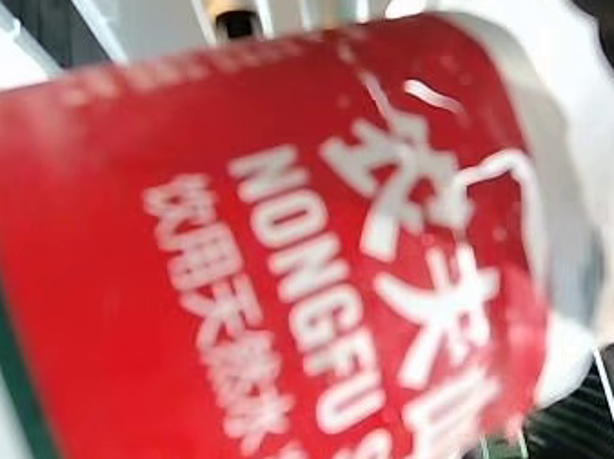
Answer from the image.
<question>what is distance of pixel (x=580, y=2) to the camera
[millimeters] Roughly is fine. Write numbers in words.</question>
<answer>Sixty-three millimetres.</answer>
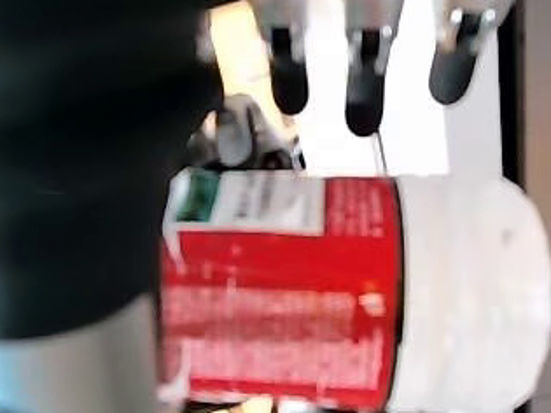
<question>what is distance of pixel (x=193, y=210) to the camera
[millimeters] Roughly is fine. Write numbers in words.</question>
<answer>One hundred thirty-nine millimetres.</answer>
